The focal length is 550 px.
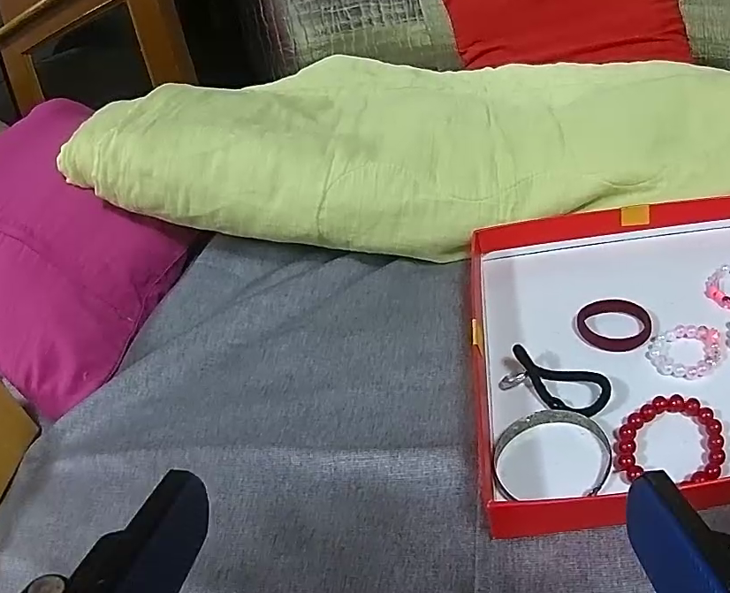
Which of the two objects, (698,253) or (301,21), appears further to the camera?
(301,21)

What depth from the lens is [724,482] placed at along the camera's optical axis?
193 mm

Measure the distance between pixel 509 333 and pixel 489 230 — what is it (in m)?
0.109

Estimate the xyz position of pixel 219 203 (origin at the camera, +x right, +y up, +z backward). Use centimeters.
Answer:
(-13.1, 8.4, -47.1)

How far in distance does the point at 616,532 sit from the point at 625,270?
0.732ft

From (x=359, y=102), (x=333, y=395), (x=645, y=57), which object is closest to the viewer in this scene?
(x=333, y=395)

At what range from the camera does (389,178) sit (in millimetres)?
448

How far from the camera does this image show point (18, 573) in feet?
0.944

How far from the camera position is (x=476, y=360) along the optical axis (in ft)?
1.009

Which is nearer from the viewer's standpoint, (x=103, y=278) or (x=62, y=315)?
(x=62, y=315)

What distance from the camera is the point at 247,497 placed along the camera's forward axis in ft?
0.984

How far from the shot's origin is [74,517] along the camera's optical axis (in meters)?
0.320

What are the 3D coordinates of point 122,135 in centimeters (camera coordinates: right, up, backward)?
(-23.9, 15.8, -47.7)

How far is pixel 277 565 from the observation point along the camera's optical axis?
256mm

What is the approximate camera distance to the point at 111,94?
2.967 ft

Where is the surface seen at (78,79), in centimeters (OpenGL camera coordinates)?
(-57.0, 42.8, -90.0)

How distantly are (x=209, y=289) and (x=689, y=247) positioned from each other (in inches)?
17.09

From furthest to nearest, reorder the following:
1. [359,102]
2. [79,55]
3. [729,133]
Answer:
[79,55], [359,102], [729,133]

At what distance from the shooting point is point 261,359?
1.350 feet

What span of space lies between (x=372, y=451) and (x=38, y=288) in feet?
1.185

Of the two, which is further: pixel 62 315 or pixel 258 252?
pixel 258 252

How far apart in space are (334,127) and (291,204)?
125 mm

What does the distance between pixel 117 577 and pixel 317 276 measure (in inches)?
16.55
